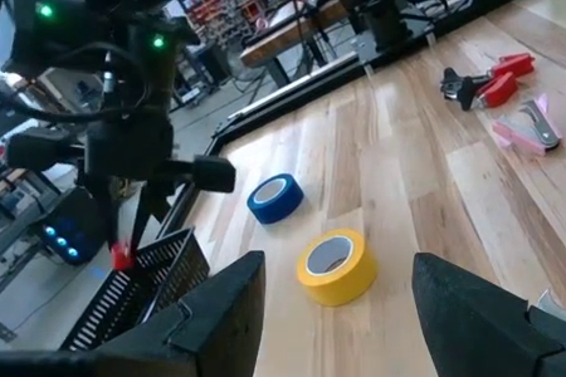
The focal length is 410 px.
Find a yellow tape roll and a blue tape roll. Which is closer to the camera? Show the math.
Yellow tape roll: pixel (336, 267), depth ≈ 31.7 cm
Blue tape roll: pixel (274, 199), depth ≈ 44.7 cm
Compare the depths: 31.7 < 44.7
Closer to the camera: yellow tape roll
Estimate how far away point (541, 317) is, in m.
0.070
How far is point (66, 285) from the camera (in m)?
3.185
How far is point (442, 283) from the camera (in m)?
0.089
